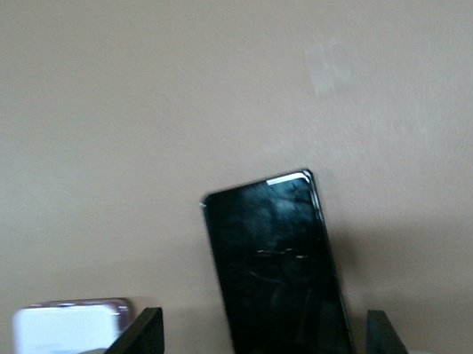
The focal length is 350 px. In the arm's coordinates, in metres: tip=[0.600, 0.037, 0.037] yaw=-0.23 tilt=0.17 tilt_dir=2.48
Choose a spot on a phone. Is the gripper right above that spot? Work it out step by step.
Phone: at (287, 318)
Going straight down, the gripper lands at: (279, 292)
Offset right in the image ≈ 0.004 m
Offset up in the image ≈ -0.014 m
Image right, in the arm's axes = (cos(yaw), sin(yaw)) = (cos(-0.23), sin(-0.23)) = (0.974, -0.228)
Image up, in the arm's axes = (-sin(yaw), cos(yaw)) = (0.228, 0.974)
Move = offset right * image right + offset up * image up = 0.004 * (0.974, -0.228) + (-0.014) * (0.228, 0.974) = (0.001, -0.015) m
Target = tip + move = (0.600, 0.037) + (0.001, -0.015) = (0.601, 0.022) m
Length of the move = sqrt(0.001^2 + (-0.015)^2) = 0.015 m
Lined up (within 0.02 m)? 0.015 < 0.02, so yes
